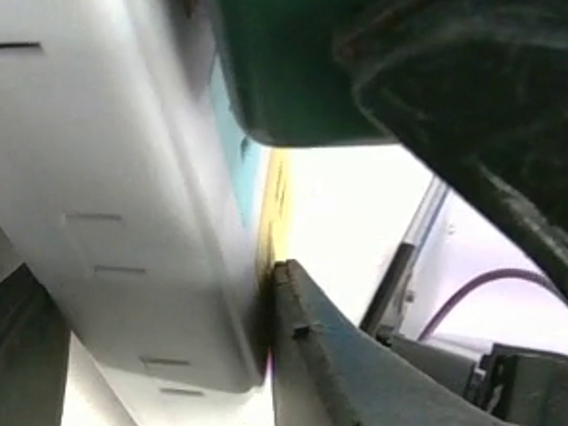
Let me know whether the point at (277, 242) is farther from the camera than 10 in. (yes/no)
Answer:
no
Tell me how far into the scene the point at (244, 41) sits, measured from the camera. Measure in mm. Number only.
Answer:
72
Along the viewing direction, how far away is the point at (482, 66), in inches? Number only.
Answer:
2.5
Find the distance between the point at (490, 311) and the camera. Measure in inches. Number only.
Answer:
30.2
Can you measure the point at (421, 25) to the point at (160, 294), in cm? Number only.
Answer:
6.7
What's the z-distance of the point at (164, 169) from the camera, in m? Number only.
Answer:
0.091
